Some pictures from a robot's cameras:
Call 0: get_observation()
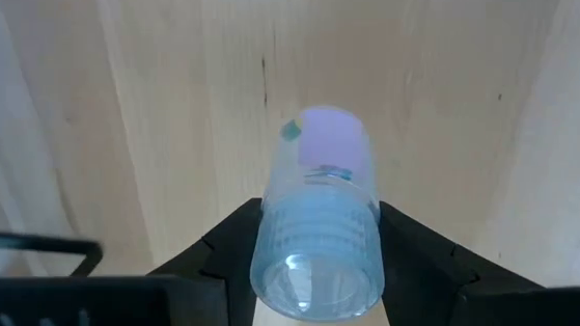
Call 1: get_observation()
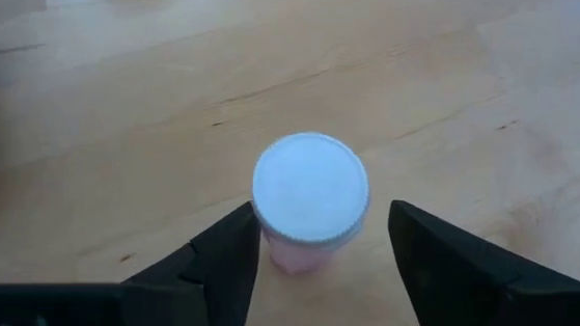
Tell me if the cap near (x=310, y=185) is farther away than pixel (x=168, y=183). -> No
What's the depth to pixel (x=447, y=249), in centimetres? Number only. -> 7
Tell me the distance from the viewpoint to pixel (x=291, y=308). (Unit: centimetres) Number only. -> 12
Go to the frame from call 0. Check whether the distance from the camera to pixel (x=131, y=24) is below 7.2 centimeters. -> No
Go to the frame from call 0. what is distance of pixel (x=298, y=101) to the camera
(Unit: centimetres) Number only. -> 16
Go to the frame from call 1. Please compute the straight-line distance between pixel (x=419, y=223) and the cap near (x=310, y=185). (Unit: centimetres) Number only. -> 3
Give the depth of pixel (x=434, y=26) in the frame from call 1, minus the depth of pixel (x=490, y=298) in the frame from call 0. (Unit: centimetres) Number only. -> 14
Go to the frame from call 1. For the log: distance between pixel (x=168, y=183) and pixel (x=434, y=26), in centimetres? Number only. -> 16
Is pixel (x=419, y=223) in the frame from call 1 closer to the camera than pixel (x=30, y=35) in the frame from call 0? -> Yes
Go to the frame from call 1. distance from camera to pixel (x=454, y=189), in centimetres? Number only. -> 14
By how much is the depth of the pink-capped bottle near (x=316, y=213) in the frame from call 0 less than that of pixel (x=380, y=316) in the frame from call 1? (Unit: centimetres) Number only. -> 4
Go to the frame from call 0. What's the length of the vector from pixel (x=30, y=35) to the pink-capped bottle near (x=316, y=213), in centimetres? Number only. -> 17
